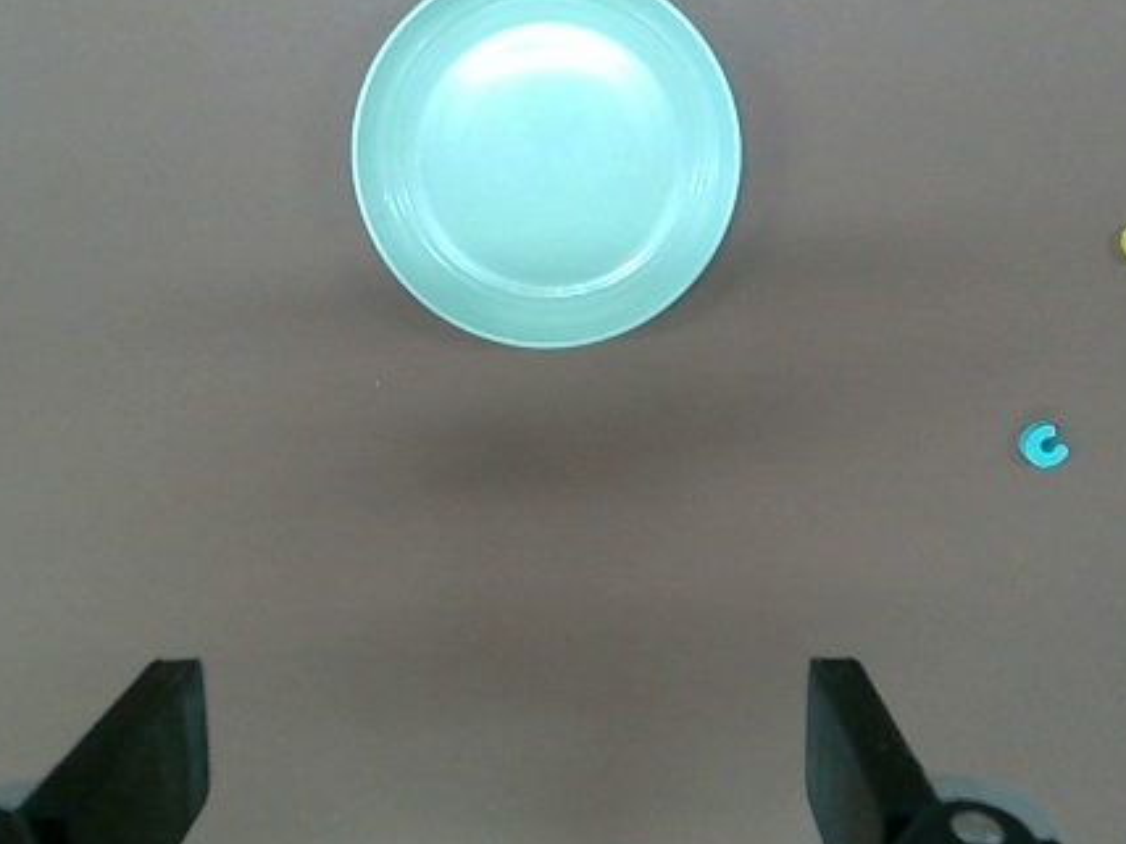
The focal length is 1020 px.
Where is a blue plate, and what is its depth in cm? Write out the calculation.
Location: (545, 145)
Opposite edges: (353, 152), (740, 152)
Apparent size = 740 - 353 = 387 px
True size: about 19.7 cm
Distance = focal length * true size / apparent size = 1020 * 19.7 / 387 = 51.9 cm
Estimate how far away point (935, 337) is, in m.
0.562
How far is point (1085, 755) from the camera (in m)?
0.616
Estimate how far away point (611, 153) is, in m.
0.534
